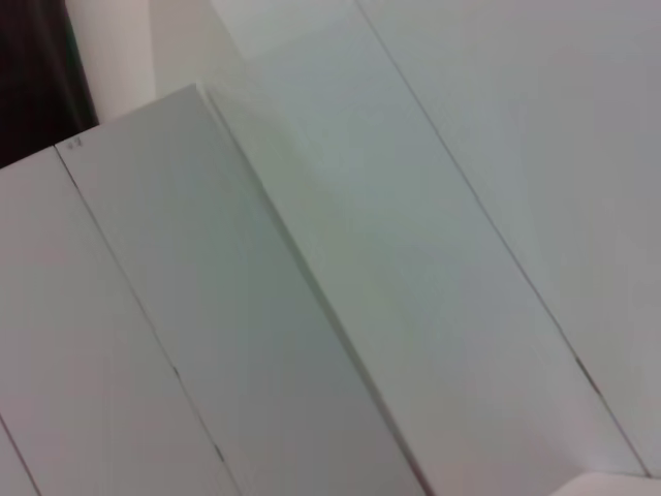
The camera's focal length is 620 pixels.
Operator: From the viewpoint of this shot, is point [32, 53] under 2 m away? True or false?
Robot: false
Operator: So which is further, point [640, 50] or point [437, 464]?
Robot: Point [437, 464], I'd say.
Operator: Distance from point [160, 21] to point [640, 50]? Round it.
Robot: Around 1.4 m.
Operator: What distance is point [160, 21] from the camera at? Round it.
Robot: Estimated at 1.6 m.
Operator: Could you work out the distance between point [32, 53] and point [437, 464]? Round it.
Robot: They're about 2.9 m apart.
Operator: distance from camera to point [373, 373]? Round it.
Robot: That's 1.4 m.
